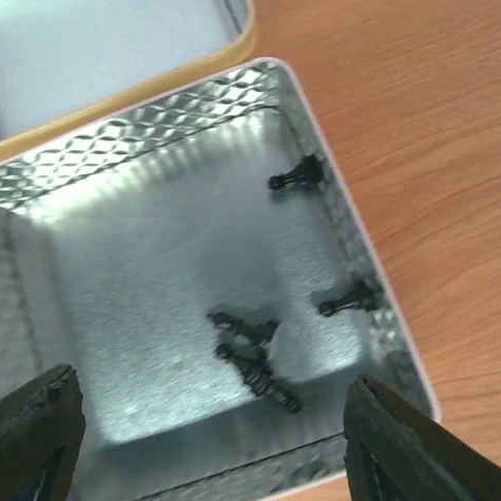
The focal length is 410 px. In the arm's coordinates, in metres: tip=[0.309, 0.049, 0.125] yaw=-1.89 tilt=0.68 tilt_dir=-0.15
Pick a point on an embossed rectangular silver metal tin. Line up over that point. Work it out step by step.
Embossed rectangular silver metal tin: pixel (141, 221)
Going straight down, the gripper lands at: (249, 356)
Error right in the picture ≈ -0.057 m
Error up in the picture ≈ 0.071 m
Picture right, in the arm's axes = (cos(yaw), sin(yaw)) = (cos(-1.89), sin(-1.89)) = (-0.314, -0.949)
Picture up, in the arm's axes = (-sin(yaw), cos(yaw)) = (0.949, -0.314)
Move = error right × picture right + error up × picture up = -0.057 × (-0.314, -0.949) + 0.071 × (0.949, -0.314) = (0.085, 0.032) m
Goal = tip + move = (0.309, 0.049) + (0.085, 0.032) = (0.394, 0.081) m
Length of the move = √(0.085² + 0.032²) = 0.091 m
Lined up before moving (within 0.02 m)? 0.091 ≥ 0.02, so no
